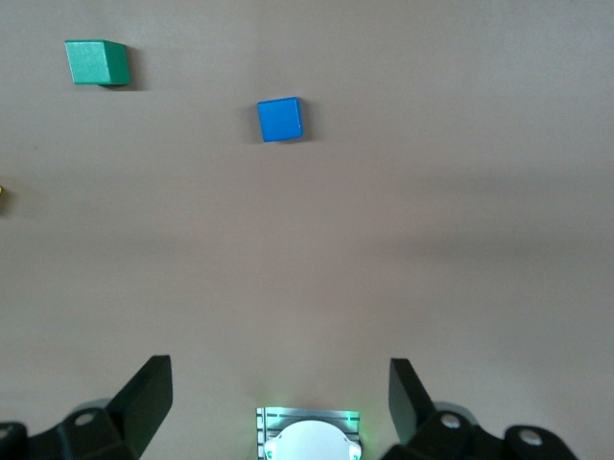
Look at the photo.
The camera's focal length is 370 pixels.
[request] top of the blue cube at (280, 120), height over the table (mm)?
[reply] Its top is 48 millimetres up.
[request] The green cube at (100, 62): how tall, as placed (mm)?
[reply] It stands 51 millimetres high.
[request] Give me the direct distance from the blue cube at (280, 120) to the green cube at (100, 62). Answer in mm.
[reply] ~228 millimetres
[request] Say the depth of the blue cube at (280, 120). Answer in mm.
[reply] Somewhere near 467 millimetres.
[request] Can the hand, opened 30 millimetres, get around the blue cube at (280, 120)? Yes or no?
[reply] no
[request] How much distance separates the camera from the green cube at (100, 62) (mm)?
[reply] Roughly 447 millimetres from the viewpoint.
